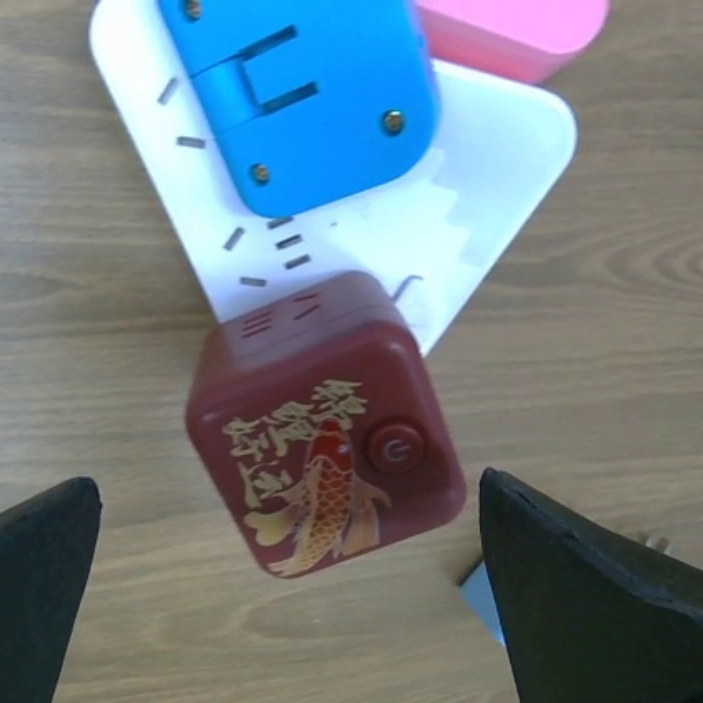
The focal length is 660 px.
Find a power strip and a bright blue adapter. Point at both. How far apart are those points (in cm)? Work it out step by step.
Power strip: pixel (430, 232), depth ~ 18.7 cm
Bright blue adapter: pixel (315, 90), depth ~ 15.4 cm
Offset across the image ~ 4.1 cm
Depth offset = 18.7 - 15.4 = 3.3 cm
Distance = sqrt(offset across the image**2 + depth offset**2) = sqrt(4.1**2 + 3.3**2) = 5.3 cm
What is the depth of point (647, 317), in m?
0.280
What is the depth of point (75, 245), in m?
0.210
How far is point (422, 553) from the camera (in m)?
0.286
